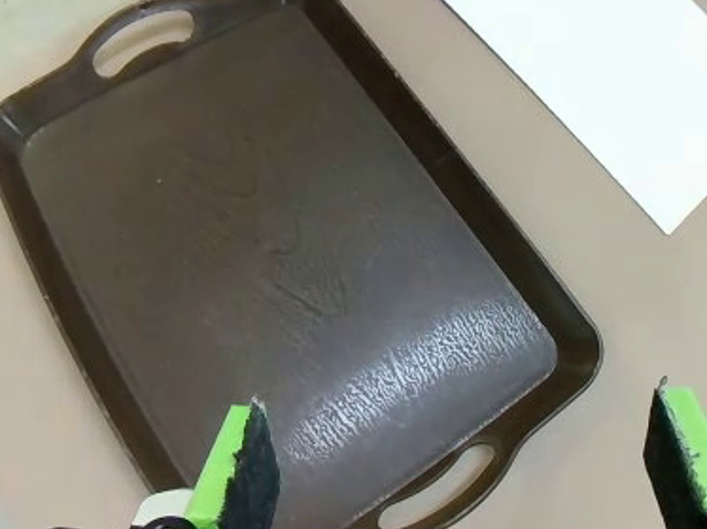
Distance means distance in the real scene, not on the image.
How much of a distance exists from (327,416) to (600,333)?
0.642 ft

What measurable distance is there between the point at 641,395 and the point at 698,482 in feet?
1.245

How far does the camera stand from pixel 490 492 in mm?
416

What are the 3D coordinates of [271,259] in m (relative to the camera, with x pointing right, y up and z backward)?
(-0.055, 0.003, -0.452)

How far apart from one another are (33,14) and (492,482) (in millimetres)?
1666

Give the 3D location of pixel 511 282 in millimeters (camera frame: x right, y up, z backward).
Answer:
(107, -13, -457)

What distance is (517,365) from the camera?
1.447ft

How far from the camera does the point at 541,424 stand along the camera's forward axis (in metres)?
0.409

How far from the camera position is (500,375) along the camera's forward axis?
43.9cm

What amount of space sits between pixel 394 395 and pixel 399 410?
0.010m

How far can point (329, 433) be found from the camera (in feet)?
1.376

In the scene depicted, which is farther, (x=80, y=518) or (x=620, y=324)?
(x=620, y=324)

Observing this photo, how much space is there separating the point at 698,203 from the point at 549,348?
0.605 ft

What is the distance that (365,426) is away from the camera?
423 mm

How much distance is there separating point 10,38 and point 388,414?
1.568m

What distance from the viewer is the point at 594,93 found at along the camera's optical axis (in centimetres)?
52.1

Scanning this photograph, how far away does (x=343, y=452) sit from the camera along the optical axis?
16.39 inches

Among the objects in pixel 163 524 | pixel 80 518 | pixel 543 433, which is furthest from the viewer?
pixel 543 433

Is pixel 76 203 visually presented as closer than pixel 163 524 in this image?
No

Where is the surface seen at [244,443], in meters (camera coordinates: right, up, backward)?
(-0.021, -0.033, -0.124)

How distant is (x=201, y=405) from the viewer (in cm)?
41.9

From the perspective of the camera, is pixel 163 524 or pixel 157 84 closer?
pixel 163 524

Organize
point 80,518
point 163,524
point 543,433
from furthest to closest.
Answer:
point 543,433
point 80,518
point 163,524
